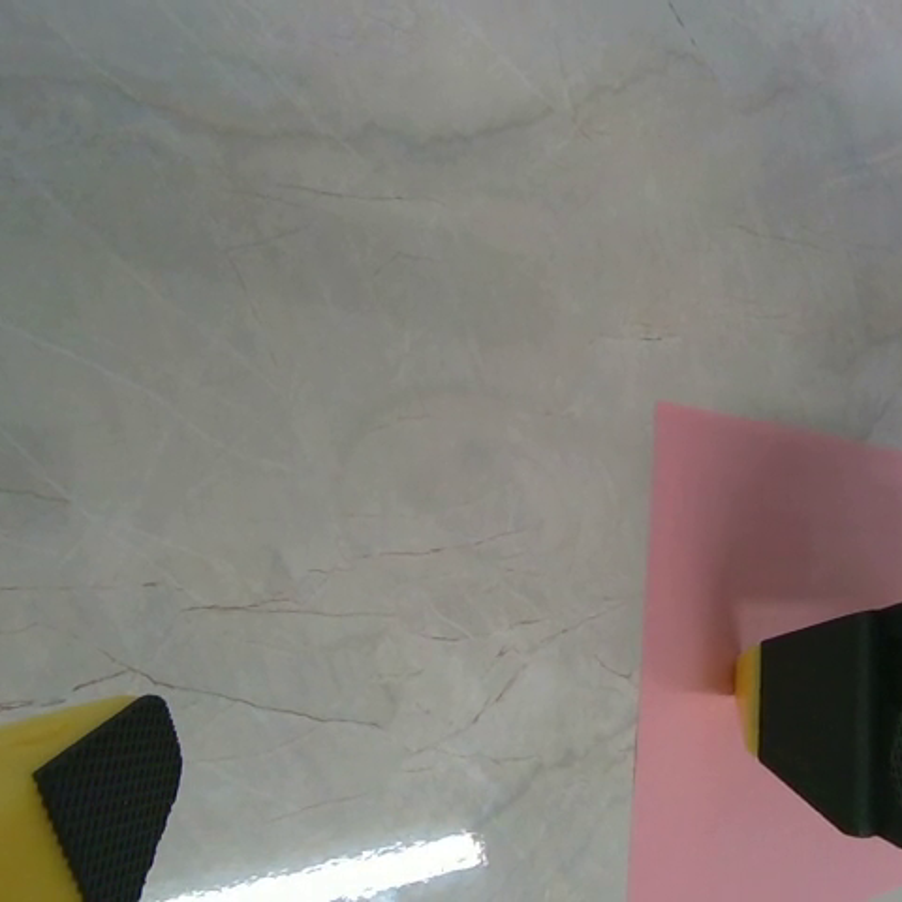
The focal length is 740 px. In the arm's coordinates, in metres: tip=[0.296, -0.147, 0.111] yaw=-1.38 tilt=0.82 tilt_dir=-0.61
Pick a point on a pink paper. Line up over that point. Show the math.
Pink paper: at (786, 530)
Where the gripper would land: (276, 637)
Offset right in the picture ~ 0.191 m
Offset up in the picture ~ 0.020 m
Picture right, in the arm's axes = (cos(yaw), sin(yaw)) = (cos(-1.38), sin(-1.38)) = (0.190, -0.982)
Picture up, in the arm's axes = (-sin(yaw), cos(yaw)) = (0.982, 0.190)
Move = offset right * picture right + offset up * picture up = 0.191 * (0.190, -0.982) + 0.020 * (0.982, 0.190) = (0.056, -0.184) m
New position = tip + move = (0.296, -0.147) + (0.056, -0.184) = (0.352, -0.331) m
Length of the move = sqrt(0.056**2 + (-0.184)**2) = 0.192 m
Already lined up (within 0.02 m)? 0.192 >= 0.02, so no
